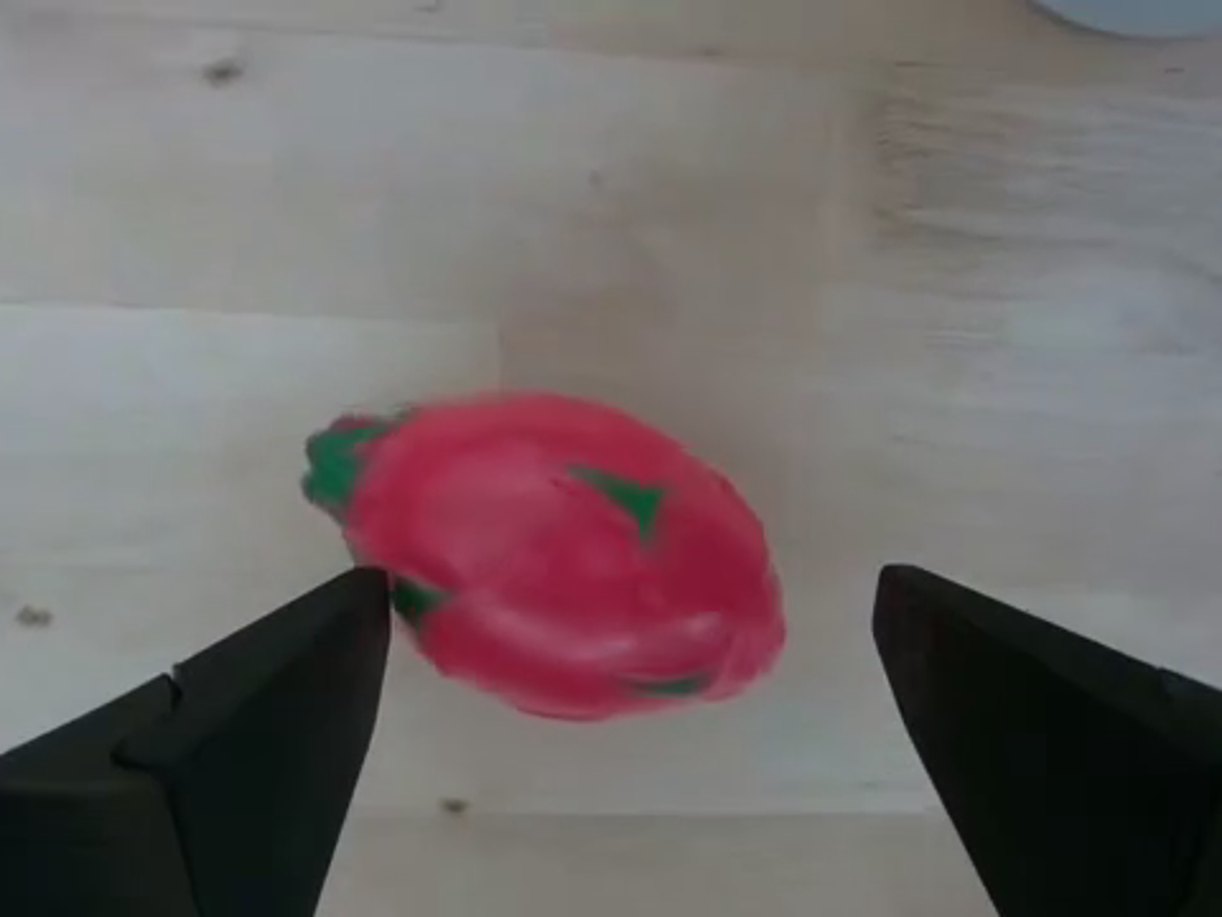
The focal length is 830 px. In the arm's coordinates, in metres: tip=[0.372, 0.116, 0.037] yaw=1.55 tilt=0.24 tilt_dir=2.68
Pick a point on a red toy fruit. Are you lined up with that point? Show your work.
Red toy fruit: pixel (556, 554)
Going straight down, the gripper lands at: (640, 609)
Offset right in the picture ≈ -0.011 m
Offset up in the picture ≈ 0.008 m
Picture right, in the arm's axes = (cos(yaw), sin(yaw)) = (cos(1.55), sin(1.55)) = (0.021, 1.000)
Picture up, in the arm's axes = (-sin(yaw), cos(yaw)) = (-1.000, 0.021)
Move = offset right × picture right + offset up × picture up = -0.011 × (0.021, 1.000) + 0.008 × (-1.000, 0.021) = (-0.008, -0.011) m
Target = tip + move = (0.372, 0.116) + (-0.008, -0.011) = (0.364, 0.105) m
Length of the move = √((-0.008)² + (-0.011)²) = 0.014 m
Lined up (within 0.02 m)? 0.014 < 0.02, so yes
